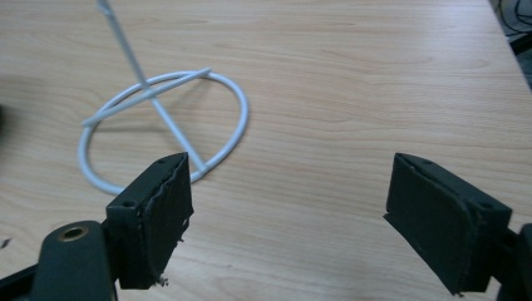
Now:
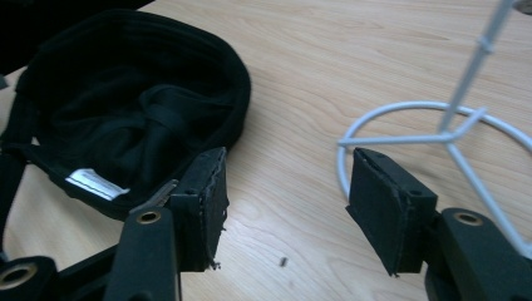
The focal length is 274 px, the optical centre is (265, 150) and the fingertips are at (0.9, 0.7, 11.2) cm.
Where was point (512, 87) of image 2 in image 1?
[239, 49]
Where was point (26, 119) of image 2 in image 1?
out of view
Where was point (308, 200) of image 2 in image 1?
[47, 181]
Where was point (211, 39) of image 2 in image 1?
out of view
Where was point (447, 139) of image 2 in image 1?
[147, 96]
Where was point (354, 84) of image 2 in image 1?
[119, 72]
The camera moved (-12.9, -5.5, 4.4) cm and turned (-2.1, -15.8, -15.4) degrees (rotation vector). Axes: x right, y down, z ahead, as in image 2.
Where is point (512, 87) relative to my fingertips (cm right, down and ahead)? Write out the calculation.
Same point in image 1: (239, 49)
Lens distortion: small
With the camera's turn undone = (239, 49) rotated by (2.1, 15.8, 15.4) degrees = (345, 42)
Disparity in x = 345 - 512 = -167 px
Pixels from centre = 345 - 265 = 80 px
Depth = (focal length × move right - pixels from centre × move ahead) / disparity = (274 × (-12.9) - 80 × 4.4) / (-167) = (-3534.6 - 352) / (-167) = -3886.6 / (-167) = 23.3 cm
Right of the camera ≈ 21.2 cm
Down from the camera ≈ -5.4 cm
Offset = (right, down, depth) - fingertips = (21.2, -5.4, 23.3) - (0.9, 0.7, 11.2) = (20.3, -6.1, 12.1) cm
Between the fingers? no
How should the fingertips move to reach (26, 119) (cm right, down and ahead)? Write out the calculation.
Same point in image 1: out of view, so can't triangulate
Estimated depth ≈ 23.6 cm
Right of the camera ≈ -20.8 cm
Down from the camera ≈ -2.7 cm
Offset = (right, down, depth) - fingertips = (-20.8, -2.7, 23.6) - (0.9, 0.7, 11.2) = (-21.7, -3.4, 12.4) cm
Between the fingers? no
